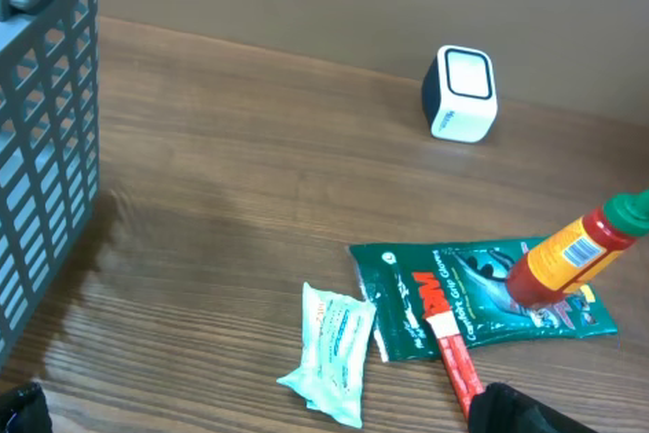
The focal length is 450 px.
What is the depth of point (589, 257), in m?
0.408
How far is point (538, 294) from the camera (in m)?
0.463
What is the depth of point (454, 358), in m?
0.438
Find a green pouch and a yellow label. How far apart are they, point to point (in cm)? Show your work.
Green pouch: at (468, 265), depth ≈ 51.8 cm
Yellow label: at (563, 254), depth ≈ 42.5 cm
Gap across the image ≈ 5.2 cm
Depth gap = 51.8 − 42.5 = 9.3 cm
Straight-line distance = √(gap across the image² + depth gap²) = √(5.2² + 9.3²) = 10.7 cm
